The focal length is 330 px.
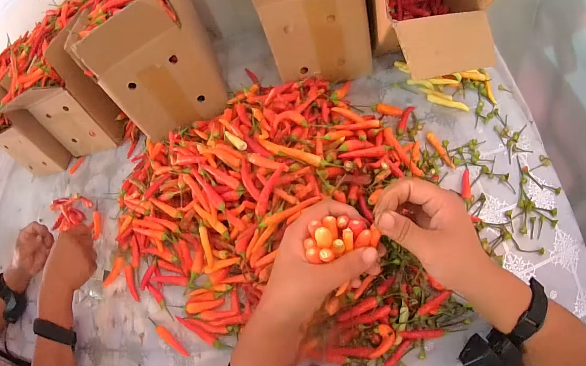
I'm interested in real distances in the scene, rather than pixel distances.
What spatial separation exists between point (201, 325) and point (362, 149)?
295mm

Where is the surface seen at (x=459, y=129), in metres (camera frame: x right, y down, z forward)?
(0.239, -0.077, 0.421)

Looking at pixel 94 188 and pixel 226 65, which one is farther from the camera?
pixel 226 65

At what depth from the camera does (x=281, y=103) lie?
44.4 centimetres

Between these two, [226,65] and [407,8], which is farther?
[226,65]

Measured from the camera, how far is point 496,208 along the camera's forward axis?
0.352 meters

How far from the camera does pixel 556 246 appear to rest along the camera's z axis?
0.302 meters

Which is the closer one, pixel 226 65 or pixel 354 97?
pixel 354 97

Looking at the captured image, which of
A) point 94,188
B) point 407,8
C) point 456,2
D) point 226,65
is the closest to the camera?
point 456,2

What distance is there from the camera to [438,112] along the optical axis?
0.443m

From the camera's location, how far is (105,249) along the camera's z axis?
0.463 m

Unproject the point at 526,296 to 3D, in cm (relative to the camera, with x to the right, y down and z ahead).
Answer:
(20.9, 10.5, 22.5)

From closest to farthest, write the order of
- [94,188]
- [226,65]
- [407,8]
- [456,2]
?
[456,2], [407,8], [94,188], [226,65]

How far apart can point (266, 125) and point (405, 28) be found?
0.730ft

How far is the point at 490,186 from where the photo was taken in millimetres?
368

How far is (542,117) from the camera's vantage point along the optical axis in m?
0.767

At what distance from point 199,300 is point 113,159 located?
14.29 inches

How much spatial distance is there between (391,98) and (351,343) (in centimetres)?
35.7

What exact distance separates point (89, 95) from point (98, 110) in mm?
38

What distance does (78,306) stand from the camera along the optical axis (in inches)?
16.48

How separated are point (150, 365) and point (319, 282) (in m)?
0.286

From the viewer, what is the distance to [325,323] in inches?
12.90

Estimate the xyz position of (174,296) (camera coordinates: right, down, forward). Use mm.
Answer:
(-159, 152, 395)
